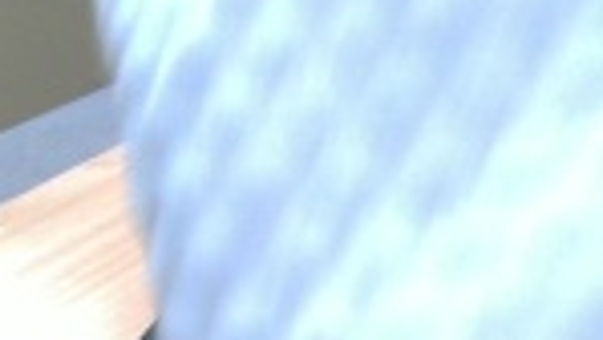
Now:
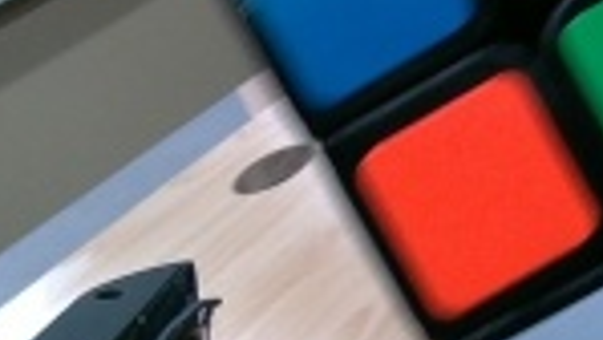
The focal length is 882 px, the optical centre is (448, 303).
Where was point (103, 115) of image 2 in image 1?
out of view
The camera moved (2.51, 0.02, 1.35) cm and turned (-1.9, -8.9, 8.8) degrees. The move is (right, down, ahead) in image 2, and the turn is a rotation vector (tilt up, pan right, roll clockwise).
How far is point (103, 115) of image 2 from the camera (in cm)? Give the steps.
Same point in image 1: out of view, so can't triangulate
Depth by eye: about 161.3 cm
